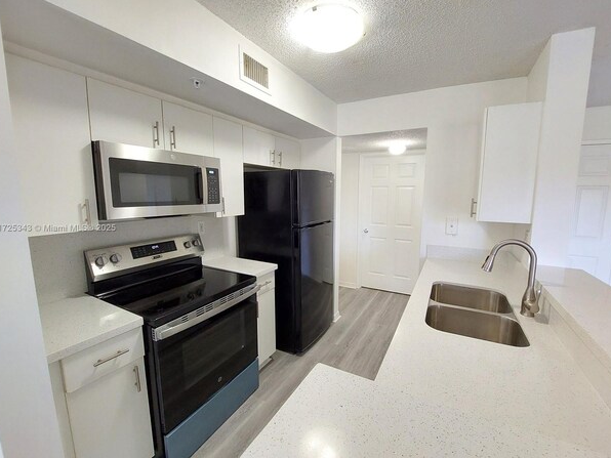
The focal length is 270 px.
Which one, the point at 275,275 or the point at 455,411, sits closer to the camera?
the point at 455,411

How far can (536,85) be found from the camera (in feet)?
5.72

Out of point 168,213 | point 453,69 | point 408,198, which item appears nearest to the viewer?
point 168,213

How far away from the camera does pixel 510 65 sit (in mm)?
1826

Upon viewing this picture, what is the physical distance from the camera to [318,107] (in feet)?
7.74

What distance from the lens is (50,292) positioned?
143cm

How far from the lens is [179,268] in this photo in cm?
197

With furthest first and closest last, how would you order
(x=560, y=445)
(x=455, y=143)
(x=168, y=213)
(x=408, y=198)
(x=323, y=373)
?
(x=408, y=198) > (x=455, y=143) > (x=168, y=213) > (x=323, y=373) > (x=560, y=445)

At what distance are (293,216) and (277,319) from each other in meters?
0.95

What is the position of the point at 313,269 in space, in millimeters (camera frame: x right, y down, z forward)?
(73, 373, 2496)

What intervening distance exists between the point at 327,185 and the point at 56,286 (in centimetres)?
206

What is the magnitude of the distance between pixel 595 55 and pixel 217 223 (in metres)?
2.88

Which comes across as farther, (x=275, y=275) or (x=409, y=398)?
(x=275, y=275)

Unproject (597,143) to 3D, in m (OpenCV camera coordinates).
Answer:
(2.91, -0.85, 2.64)

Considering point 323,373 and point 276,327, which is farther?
point 276,327

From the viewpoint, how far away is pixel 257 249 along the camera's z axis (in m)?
2.47

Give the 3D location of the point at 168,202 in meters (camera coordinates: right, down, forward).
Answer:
(-0.78, -0.15, 1.59)

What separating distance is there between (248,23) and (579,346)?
2.01 m

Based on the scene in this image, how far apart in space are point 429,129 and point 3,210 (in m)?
2.61

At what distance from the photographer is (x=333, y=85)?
2.23 metres

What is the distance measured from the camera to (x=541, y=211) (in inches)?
63.5

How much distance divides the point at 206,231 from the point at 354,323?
1.93 metres

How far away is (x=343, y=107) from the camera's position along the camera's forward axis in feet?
8.91
